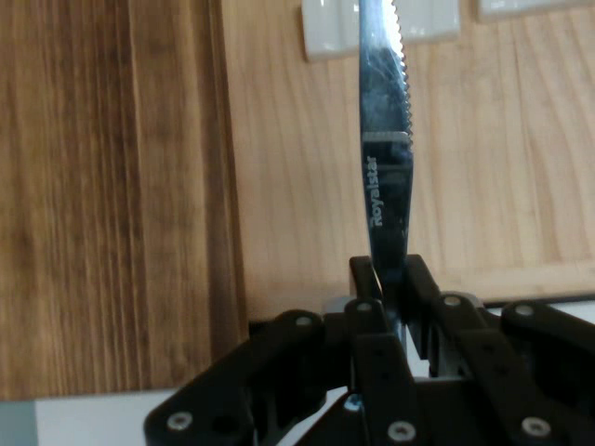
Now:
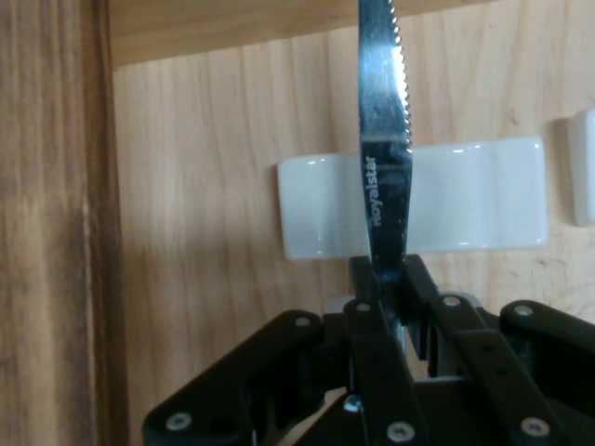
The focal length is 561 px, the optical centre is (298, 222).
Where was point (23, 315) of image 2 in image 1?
[177, 27]
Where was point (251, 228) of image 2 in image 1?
[284, 48]
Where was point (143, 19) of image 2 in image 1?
out of view
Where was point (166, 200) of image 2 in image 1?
[231, 36]
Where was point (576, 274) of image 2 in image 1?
[479, 54]
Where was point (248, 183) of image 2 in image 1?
[282, 21]
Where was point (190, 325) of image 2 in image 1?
[247, 110]
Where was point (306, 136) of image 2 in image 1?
out of view
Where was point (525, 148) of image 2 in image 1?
out of view
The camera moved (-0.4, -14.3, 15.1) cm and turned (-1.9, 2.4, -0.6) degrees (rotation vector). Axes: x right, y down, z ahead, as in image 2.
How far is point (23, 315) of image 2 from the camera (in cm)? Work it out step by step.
Match in image 1: (177, 27)
Lens distortion: small
Without the rotation = (177, 27) rotated by (1.9, -2.4, 0.6) degrees = (153, 2)
Shift in y = 2 − 315 = -313 px
Pixels from centre = 2 − 222 = -220 px
Depth = (focal length × move down − pixels from centre × move ahead) / shift = (561 × (-14.3) − (-220) × 15.1) / (-313) = (-8022.3 − (-3322)) / (-313) = -4700.3 / (-313) = 15.0 cm
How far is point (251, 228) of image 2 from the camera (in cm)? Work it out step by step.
Match in image 1: (284, 48)
Lens distortion: small
Without the rotation = (284, 48) rotated by (1.9, -2.4, 0.6) degrees = (262, 27)
Shift in y = 27 − 228 = -201 px
Pixels from centre = 27 − 222 = -195 px
Depth = (focal length × move down − pixels from centre × move ahead) / shift = (561 × (-14.3) − (-195) × 15.1) / (-201) = (-8022.3 − (-2944.5)) / (-201) = -5077.8 / (-201) = 25.3 cm
